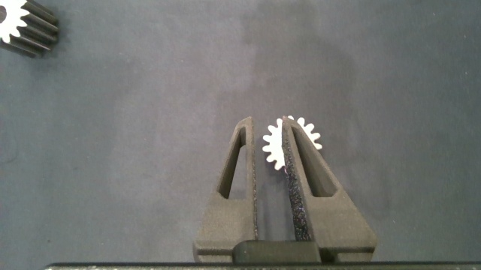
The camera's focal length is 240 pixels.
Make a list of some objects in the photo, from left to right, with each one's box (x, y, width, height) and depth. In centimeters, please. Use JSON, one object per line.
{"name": "black gear with white face", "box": [0, 0, 59, 58], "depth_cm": 20.8}
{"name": "white gear", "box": [262, 117, 60, 53], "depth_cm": 16.6}

